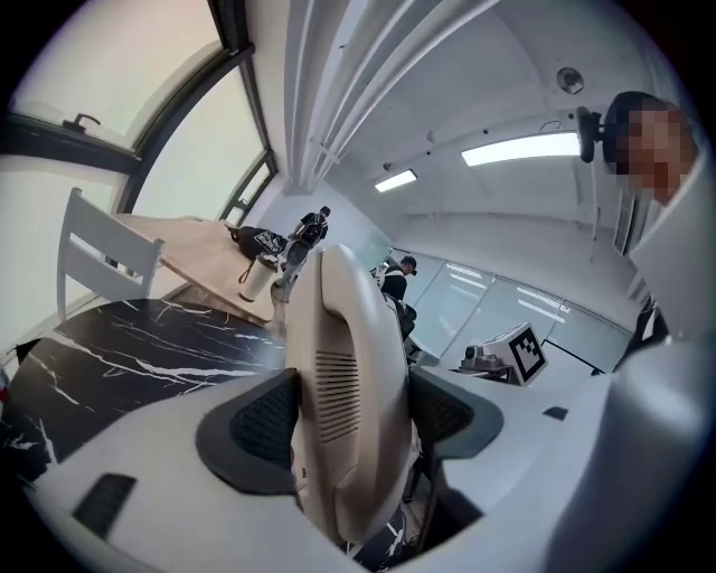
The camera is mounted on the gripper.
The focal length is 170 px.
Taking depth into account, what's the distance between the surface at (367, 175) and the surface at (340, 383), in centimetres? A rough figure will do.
Roughly 477 centimetres in a straight line.
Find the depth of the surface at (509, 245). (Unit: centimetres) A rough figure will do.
Depth: 219 centimetres.
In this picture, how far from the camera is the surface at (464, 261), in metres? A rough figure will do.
2.80 metres, roughly.
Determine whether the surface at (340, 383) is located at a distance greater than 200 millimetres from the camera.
no
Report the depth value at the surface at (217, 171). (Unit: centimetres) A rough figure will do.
Close to 121 centimetres.
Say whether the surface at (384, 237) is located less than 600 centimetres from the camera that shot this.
yes
